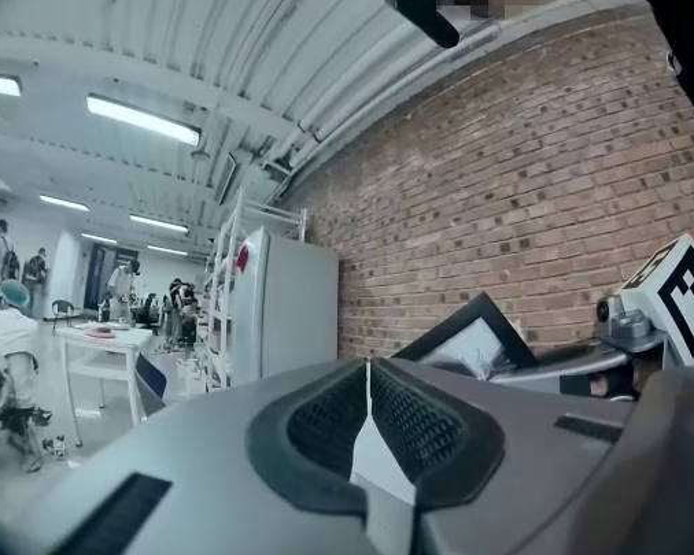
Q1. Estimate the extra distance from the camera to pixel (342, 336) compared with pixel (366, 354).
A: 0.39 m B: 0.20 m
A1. B

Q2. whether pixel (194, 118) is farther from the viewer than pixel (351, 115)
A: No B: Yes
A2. B

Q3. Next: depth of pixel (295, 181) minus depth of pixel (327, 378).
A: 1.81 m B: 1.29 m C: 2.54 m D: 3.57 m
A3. C

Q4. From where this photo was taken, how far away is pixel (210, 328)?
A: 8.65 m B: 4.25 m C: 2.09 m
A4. C

